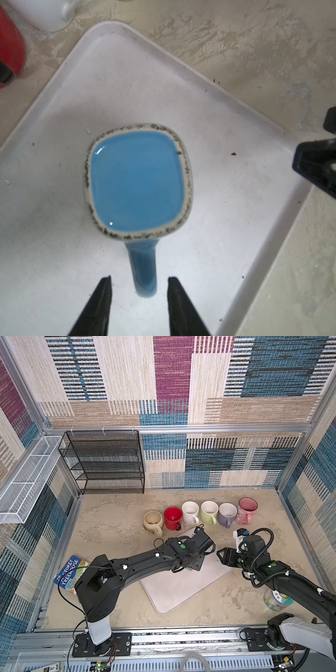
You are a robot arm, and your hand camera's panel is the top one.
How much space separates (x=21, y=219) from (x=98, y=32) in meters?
0.198

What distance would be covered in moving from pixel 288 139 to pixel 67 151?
0.223 meters

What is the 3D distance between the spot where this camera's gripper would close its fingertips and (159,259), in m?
0.097

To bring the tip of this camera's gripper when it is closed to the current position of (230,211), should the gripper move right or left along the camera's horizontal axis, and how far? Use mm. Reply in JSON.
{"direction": "right", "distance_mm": 76}

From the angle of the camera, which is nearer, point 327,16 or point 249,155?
point 249,155

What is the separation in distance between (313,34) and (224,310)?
29.3 cm

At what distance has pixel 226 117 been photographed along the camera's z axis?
0.682 ft

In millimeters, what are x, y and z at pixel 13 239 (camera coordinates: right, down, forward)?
(-150, 65, 164)

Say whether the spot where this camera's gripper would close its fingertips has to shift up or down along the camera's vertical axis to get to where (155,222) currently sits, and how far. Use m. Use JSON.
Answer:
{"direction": "up", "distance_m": 0.025}

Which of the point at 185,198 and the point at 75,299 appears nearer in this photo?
the point at 185,198

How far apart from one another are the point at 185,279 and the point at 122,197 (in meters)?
0.138

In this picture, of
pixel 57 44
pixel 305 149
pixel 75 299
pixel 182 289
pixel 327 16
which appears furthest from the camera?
pixel 327 16

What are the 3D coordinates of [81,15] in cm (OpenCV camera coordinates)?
(-10.0, -16.5, 19.9)

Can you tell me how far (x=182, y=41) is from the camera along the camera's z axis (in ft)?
0.698

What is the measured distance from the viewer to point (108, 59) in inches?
7.64

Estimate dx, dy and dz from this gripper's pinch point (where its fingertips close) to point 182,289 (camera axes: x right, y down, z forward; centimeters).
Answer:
(2.1, 0.0, -1.2)

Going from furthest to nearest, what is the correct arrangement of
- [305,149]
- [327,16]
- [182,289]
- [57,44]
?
[327,16]
[57,44]
[305,149]
[182,289]

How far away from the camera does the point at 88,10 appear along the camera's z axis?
0.200 meters

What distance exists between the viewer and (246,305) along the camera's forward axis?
0.188 metres

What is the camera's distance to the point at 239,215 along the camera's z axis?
201 millimetres

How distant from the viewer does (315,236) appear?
21.4 cm

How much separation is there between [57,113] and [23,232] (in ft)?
0.384

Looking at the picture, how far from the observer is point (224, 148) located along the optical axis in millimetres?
204

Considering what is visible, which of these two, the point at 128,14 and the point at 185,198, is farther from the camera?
the point at 128,14

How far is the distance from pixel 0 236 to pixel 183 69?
241 mm

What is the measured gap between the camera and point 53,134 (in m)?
0.179

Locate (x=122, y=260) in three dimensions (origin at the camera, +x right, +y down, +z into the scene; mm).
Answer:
(-45, 83, 179)
